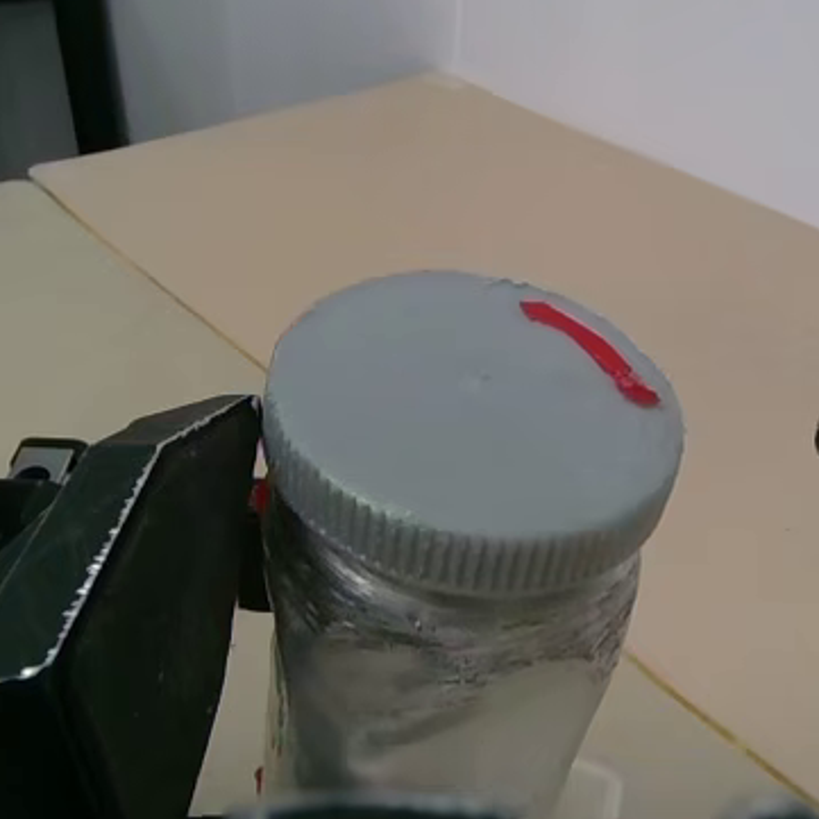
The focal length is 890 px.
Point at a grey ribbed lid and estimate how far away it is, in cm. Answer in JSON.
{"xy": [470, 432], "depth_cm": 8.3}
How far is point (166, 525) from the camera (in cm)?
7.0
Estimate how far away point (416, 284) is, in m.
0.103
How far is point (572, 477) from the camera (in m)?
0.080
